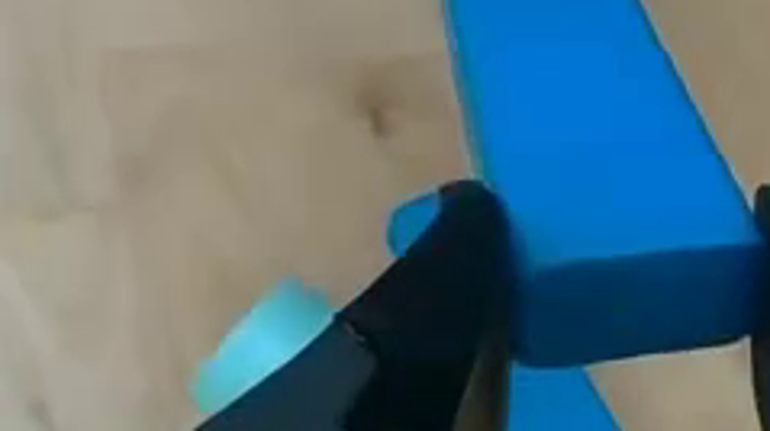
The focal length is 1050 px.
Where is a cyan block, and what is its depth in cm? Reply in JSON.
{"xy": [591, 146], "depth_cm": 10.7}
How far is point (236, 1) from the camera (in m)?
0.293
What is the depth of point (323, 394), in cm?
6.4
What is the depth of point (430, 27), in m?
0.308
